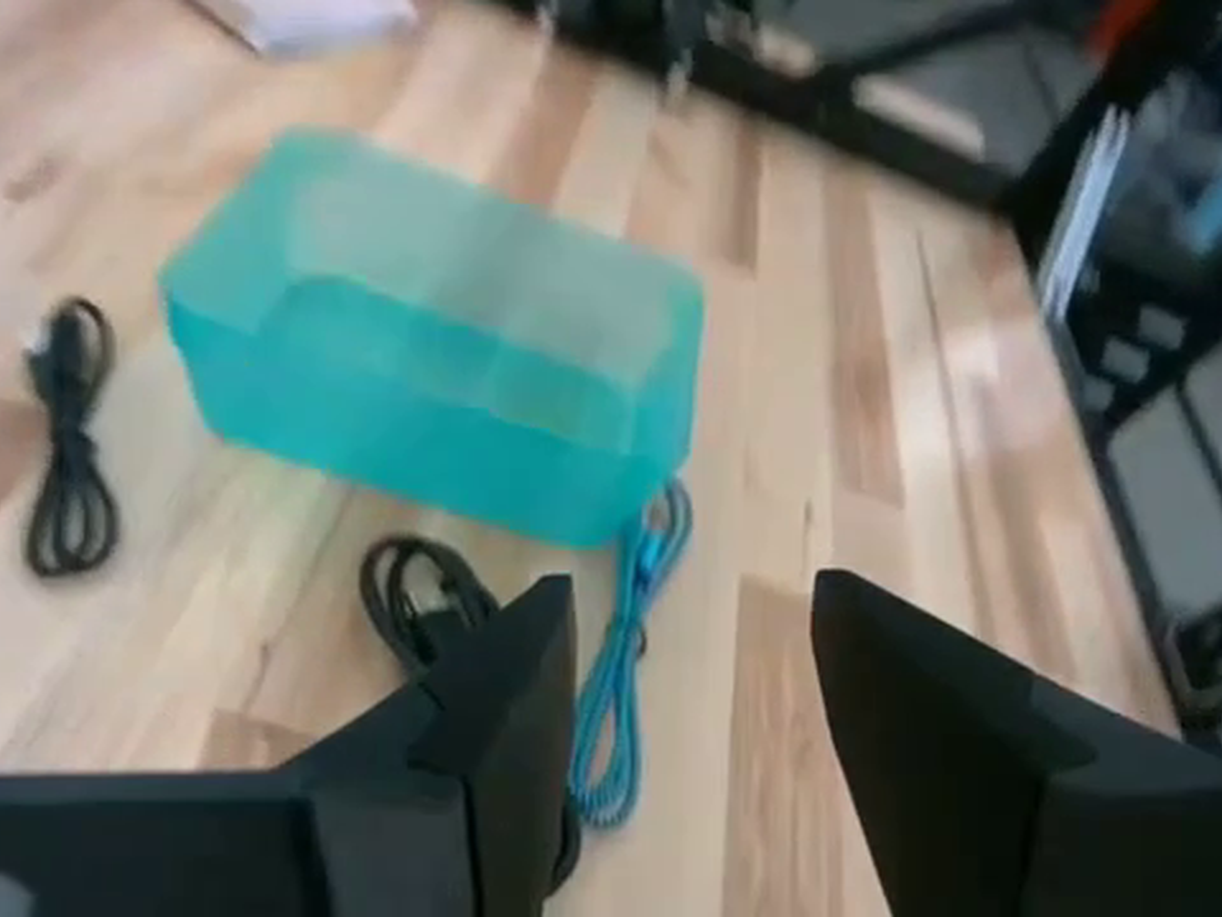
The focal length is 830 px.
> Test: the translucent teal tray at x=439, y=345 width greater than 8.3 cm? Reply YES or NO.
YES
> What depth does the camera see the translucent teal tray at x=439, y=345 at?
Close to 37.8 cm.
